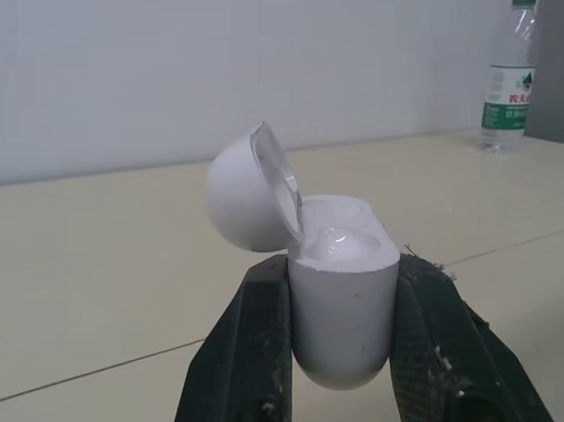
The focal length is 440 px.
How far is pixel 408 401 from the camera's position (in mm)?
70

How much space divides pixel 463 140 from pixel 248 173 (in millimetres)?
795

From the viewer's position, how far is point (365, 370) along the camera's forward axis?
0.080 metres

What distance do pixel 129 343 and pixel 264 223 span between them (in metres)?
0.205

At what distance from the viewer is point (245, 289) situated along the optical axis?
0.076 metres

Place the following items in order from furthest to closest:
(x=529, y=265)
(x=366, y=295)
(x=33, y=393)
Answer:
(x=529, y=265) → (x=33, y=393) → (x=366, y=295)

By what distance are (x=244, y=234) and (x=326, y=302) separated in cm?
1.9

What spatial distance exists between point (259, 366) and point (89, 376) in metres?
0.200

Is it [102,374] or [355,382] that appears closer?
[355,382]

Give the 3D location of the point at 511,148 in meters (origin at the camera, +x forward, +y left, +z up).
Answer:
(0.692, -0.374, 0.102)

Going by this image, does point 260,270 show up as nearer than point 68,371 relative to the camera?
Yes

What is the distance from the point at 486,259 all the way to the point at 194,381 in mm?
324

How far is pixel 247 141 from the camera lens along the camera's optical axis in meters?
0.078

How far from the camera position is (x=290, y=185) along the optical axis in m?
0.092

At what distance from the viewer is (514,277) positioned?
0.308 metres

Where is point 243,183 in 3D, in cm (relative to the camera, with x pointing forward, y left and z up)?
(7.5, 0.7, 0.5)

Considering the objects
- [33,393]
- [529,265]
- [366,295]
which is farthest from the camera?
[529,265]

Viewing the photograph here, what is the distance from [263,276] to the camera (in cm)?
8.0

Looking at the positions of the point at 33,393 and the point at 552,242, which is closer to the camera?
the point at 33,393

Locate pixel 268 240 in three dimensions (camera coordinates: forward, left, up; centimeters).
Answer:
(8.0, 0.2, -0.6)

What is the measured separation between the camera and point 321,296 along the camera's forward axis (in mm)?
76

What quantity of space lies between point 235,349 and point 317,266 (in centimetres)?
2.0

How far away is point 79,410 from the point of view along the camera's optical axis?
0.203 metres
